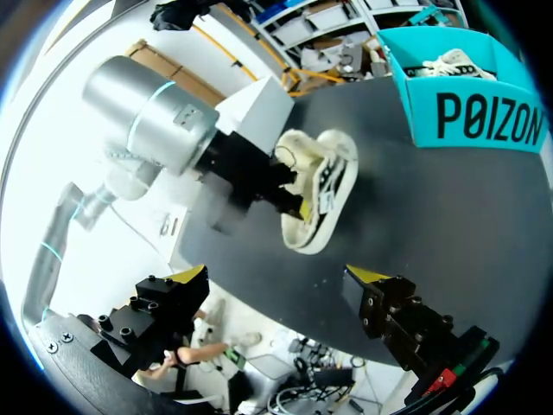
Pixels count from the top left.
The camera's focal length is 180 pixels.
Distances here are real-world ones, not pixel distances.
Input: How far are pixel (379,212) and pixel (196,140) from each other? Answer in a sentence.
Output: Pixel (196,140) lies at a distance from pixel (379,212) of about 29.1 cm.
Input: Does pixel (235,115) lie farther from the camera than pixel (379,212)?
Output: Yes
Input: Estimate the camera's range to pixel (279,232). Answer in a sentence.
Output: The depth of pixel (279,232) is 39.9 cm.
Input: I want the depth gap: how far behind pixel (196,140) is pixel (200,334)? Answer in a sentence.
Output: The difference in camera distance, pixel (200,334) minus pixel (196,140), is 127.6 cm.
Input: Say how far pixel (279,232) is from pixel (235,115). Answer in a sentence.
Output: Measured point to point, pixel (279,232) and pixel (235,115) are 64.9 cm apart.
